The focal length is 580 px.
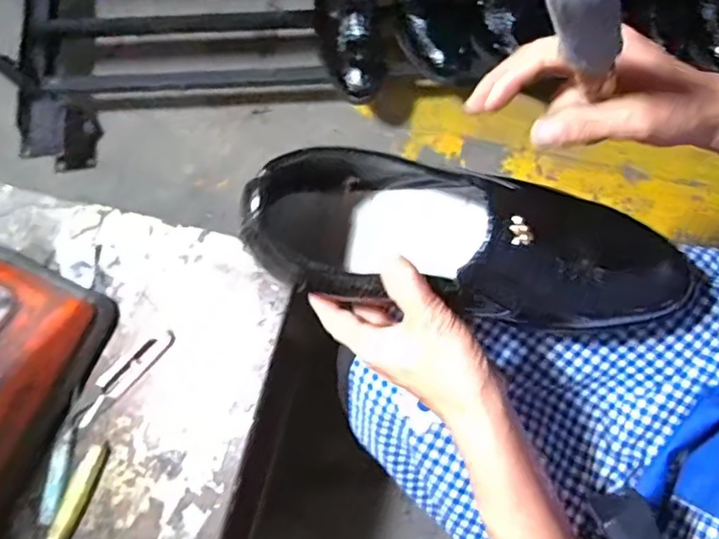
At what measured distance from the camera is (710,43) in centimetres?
80.7

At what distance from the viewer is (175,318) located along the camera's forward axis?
524mm

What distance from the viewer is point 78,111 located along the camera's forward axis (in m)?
0.969

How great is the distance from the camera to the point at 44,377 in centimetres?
47.5

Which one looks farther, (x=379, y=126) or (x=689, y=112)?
(x=379, y=126)

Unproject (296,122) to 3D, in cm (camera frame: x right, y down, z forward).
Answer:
(-10.4, -24.6, 98.1)

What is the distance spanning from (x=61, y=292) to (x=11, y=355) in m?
0.074

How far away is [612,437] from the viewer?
0.421 metres

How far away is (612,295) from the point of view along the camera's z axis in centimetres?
34.5

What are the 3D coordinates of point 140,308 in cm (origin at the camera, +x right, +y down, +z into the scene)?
(-19.0, 3.4, 52.8)

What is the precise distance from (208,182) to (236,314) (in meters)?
0.524

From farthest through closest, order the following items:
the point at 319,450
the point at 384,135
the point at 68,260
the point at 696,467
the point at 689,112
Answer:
the point at 384,135
the point at 319,450
the point at 68,260
the point at 696,467
the point at 689,112

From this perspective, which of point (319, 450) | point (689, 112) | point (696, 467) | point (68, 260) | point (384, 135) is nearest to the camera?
point (689, 112)

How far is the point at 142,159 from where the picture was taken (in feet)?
3.302

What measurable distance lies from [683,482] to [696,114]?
262mm

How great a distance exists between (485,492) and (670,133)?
0.214m

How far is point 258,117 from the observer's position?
3.276 feet

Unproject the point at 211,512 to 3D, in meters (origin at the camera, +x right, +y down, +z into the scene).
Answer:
(-0.117, 0.195, 0.484)

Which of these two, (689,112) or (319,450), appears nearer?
(689,112)

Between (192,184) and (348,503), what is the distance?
56.8 centimetres

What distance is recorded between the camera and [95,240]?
21.48 inches

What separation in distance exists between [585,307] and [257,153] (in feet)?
2.428

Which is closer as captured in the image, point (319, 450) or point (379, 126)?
point (319, 450)
